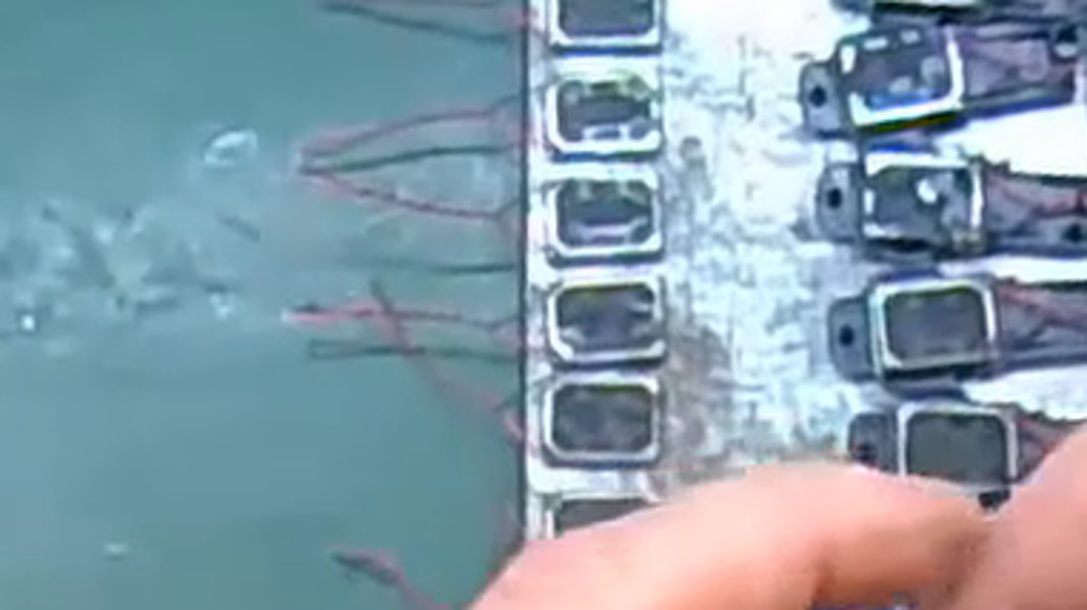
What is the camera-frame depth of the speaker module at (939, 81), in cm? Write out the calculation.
Edge pixels: (797, 90), (1081, 55)
True span across the view ≈ 4.1 cm
Span in the image = √((1081 − 797)² + (90 − 55)²) = 286 px
Focal length ≈ 2140 px
Depth = focal length × true span / span in the image = 2140 × 4.1 / 286 = 30.7 cm
